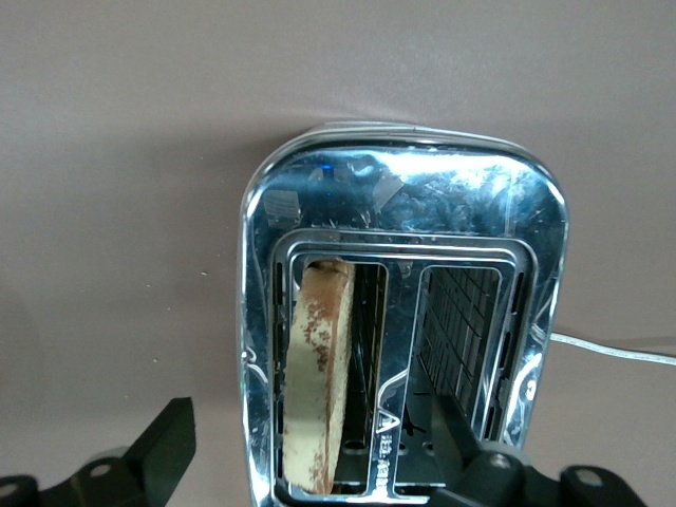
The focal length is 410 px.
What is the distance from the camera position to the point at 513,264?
0.179 metres

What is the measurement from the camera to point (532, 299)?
0.187 metres

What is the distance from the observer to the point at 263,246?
175 millimetres

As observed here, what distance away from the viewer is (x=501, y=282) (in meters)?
0.185

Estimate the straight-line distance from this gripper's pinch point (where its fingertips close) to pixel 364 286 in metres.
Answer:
0.065

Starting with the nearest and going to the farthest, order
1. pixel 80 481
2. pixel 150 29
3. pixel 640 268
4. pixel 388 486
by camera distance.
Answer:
1. pixel 80 481
2. pixel 388 486
3. pixel 150 29
4. pixel 640 268

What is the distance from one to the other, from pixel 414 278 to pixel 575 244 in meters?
0.258

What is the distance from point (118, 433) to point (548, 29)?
54.2 cm

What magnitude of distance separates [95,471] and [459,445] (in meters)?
0.097

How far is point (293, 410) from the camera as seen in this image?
6.03 inches

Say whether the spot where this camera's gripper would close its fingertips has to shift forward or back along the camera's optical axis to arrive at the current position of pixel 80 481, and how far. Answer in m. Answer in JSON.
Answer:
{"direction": "back", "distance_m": 0.064}

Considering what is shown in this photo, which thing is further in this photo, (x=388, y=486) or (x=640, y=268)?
(x=640, y=268)

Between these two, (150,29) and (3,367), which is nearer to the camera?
(150,29)

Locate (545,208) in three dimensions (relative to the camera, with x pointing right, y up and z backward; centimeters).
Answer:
(8.5, 1.9, -17.0)

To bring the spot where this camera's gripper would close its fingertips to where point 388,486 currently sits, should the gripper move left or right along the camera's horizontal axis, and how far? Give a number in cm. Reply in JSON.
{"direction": "right", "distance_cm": 3.7}

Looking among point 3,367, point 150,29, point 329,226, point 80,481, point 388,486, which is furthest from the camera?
point 3,367

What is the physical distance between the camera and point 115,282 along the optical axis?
1.211ft

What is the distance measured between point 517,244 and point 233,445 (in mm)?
380

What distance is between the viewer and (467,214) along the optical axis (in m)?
0.168

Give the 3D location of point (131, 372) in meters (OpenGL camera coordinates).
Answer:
(-0.206, -0.116, -0.400)

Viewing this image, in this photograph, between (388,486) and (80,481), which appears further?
(388,486)

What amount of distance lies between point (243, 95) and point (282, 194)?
0.191 m

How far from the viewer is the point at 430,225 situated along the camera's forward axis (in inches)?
6.62

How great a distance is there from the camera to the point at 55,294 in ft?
1.221

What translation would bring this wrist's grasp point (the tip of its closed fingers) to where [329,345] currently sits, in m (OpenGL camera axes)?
(0.007, 0.027, 0.014)

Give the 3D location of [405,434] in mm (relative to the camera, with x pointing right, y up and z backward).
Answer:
(42, -117, -264)

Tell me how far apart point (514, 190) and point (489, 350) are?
0.082 m
